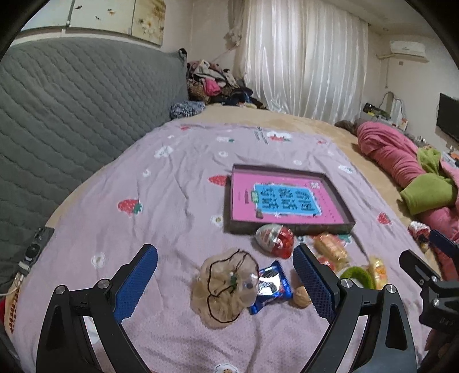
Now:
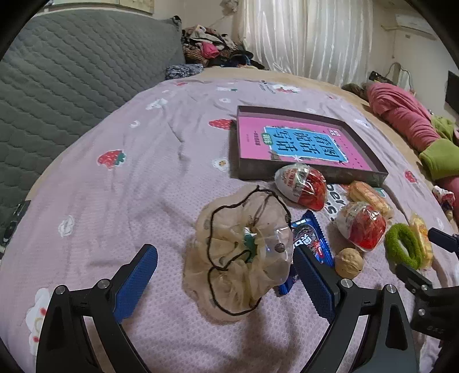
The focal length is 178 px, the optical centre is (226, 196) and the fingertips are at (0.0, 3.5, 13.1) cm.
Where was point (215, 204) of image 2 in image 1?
[213, 258]
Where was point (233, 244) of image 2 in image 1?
[223, 282]
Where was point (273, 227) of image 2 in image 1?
[248, 272]
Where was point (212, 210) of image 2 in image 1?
[211, 262]
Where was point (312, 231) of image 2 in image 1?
[277, 275]
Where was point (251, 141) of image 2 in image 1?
[242, 200]
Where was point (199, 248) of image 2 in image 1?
[202, 283]
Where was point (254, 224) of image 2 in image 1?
[235, 271]
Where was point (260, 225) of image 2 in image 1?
[239, 271]
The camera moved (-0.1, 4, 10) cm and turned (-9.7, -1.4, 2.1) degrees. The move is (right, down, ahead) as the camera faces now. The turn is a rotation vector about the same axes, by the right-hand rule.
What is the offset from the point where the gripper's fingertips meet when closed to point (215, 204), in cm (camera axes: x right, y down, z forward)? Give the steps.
Match in image 1: (213, 258)
Lens distortion: too large to triangulate
Estimated depth: about 14.5 cm
Right of the camera = (x - centre x) * depth / focal length = (215 - 226) * 14.5 / 178 = -0.9 cm
Down from the camera = (y - centre y) * depth / focal length = (204 - 196) * 14.5 / 178 = 0.7 cm
From the fingertips = (right, down, depth) - fingertips = (-0.9, 0.7, 14.5) - (0.0, 3.5, 13.1) = (-0.9, -2.8, 1.4) cm
Would closing now pinch that exact spot? no
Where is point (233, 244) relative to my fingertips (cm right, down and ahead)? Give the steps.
Match in image 1: (223, 282)
Lens distortion: small
Corrected for the turn = (223, 282) rotated by (9.7, 1.4, -2.1) degrees = (230, 247)
Shift in x = 230 - 233 = -3 px, too small to triangulate
Estimated depth: about 14.7 cm
Right of the camera = (x - centre x) * depth / focal length = (233 - 226) * 14.7 / 178 = 0.6 cm
Down from the camera = (y - centre y) * depth / focal length = (244 - 196) * 14.7 / 178 = 4.0 cm
From the fingertips = (right, down, depth) - fingertips = (0.6, 4.0, 14.7) - (0.0, 3.5, 13.1) = (0.6, 0.5, 1.6) cm
Would closing now pinch that exact spot? maybe
